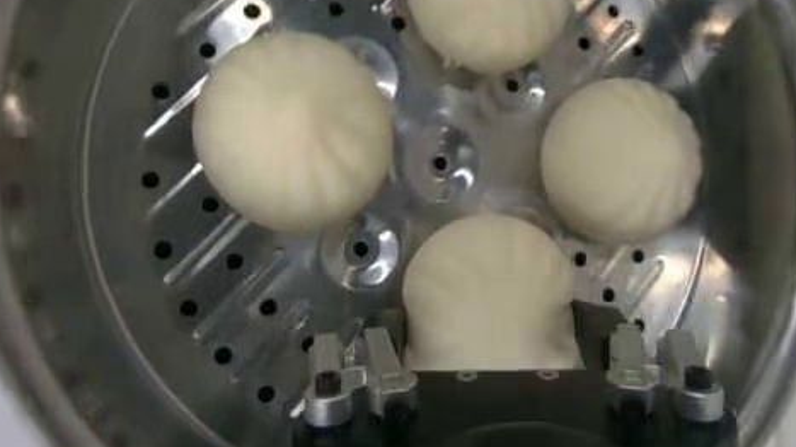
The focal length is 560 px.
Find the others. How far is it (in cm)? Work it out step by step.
Pixel: (292, 130)
Endpoints: (241, 46), (346, 218)
Size in the image = √((346 − 241)² + (218 − 46)²) = 202 px
Actual size ≈ 7.2 cm
Distance = focal length × actual size / size in the image = 560 × 7.2 / 202 = 20.0 cm
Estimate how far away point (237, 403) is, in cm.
22.1
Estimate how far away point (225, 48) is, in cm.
23.4
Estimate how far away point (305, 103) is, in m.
0.195
